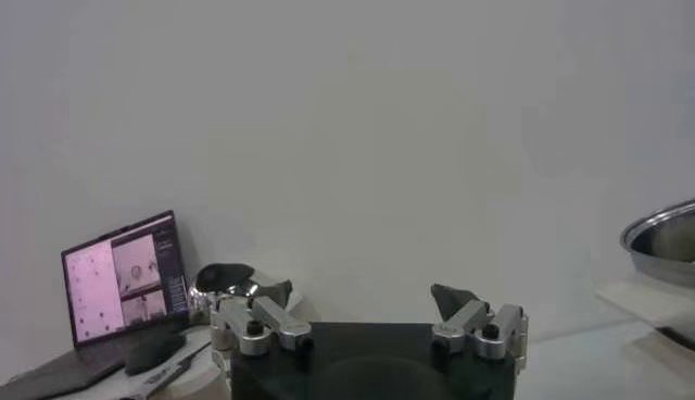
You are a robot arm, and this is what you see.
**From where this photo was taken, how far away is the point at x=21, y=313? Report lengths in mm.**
1027 mm.

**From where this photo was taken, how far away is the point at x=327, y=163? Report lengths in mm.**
739 mm.

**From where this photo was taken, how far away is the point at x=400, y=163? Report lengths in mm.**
697 mm.

